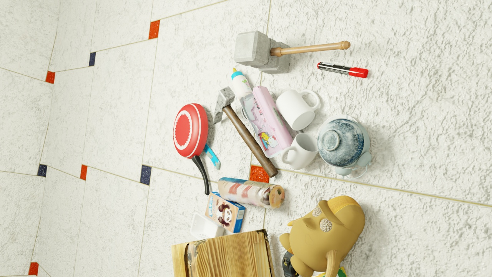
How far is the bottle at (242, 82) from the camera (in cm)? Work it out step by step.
Edges: (233, 68), (246, 95)
Physical span parallel to the image plane ≈ 10.0 cm
Span in the image = √((246 - 233)² + (95 - 68)²) = 30 px
Focal length ≈ 350 px
Depth = focal length · physical span / span in the image = 350 · 10.0 / 30 = 116.7 cm
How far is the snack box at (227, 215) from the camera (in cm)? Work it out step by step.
Edges: (207, 203), (242, 221)
Physical span parallel to the image plane ≈ 13.1 cm
Span in the image = √((242 - 207)² + (221 - 203)²) = 39 px
Depth = focal length · physical span / span in the image = 350 · 13.1 / 39 = 117.6 cm
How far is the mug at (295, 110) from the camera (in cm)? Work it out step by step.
Edges: (275, 104), (320, 104)
Physical span parallel to the image plane ≈ 12.6 cm
Span in the image = 320 - 275 = 45 px
Depth = focal length · physical span / span in the image = 350 · 12.6 / 45 = 98.0 cm
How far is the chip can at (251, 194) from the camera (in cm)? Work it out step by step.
Edges: (218, 187), (284, 198)
Physical span parallel to the image plane ≈ 20.6 cm
Span in the image = √((284 - 218)² + (198 - 187)²) = 67 px
Depth = focal length · physical span / span in the image = 350 · 20.6 / 67 = 107.6 cm
